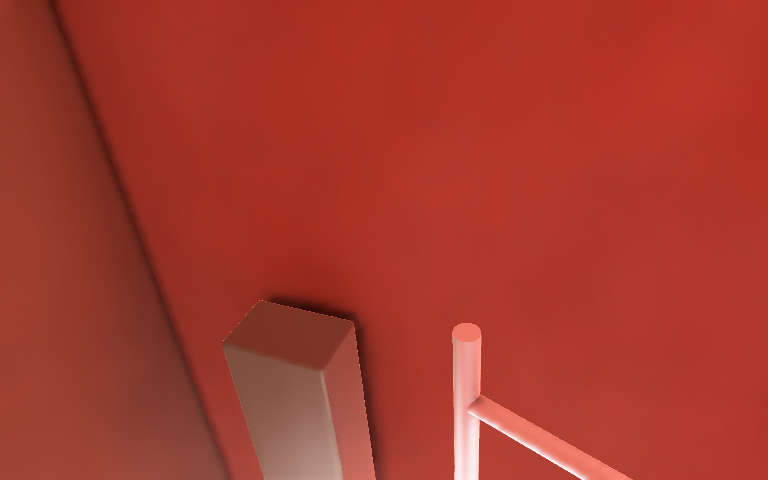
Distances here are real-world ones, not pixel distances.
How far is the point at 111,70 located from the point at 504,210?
0.91 metres

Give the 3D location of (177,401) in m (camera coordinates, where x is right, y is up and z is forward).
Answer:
(-0.651, -0.509, 1.850)

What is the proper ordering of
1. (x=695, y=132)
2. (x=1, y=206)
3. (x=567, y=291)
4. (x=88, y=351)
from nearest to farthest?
(x=695, y=132)
(x=567, y=291)
(x=1, y=206)
(x=88, y=351)

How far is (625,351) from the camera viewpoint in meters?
1.17

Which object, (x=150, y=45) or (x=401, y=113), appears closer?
(x=401, y=113)

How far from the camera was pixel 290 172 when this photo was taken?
1259 mm

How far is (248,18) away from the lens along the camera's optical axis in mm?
1093

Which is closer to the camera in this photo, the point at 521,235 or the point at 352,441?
the point at 521,235

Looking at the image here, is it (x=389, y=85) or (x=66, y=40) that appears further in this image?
(x=66, y=40)

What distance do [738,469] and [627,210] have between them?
2.155ft

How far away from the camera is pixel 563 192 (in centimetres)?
103.7

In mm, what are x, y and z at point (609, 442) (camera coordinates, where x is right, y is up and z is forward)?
(510, -458, 1329)

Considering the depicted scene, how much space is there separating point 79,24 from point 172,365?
1.00 meters

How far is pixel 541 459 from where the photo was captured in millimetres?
1451

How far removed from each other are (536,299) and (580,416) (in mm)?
333

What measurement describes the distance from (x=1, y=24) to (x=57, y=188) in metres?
0.36

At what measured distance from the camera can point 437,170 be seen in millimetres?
1113

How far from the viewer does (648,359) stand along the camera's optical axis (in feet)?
3.81

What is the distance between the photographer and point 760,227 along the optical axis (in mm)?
938

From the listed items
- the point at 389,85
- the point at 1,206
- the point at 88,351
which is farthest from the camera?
the point at 88,351

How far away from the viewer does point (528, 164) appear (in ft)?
3.39

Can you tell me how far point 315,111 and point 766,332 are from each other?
91.4 cm

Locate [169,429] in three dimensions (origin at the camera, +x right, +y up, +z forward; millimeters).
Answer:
(-671, -593, 1835)
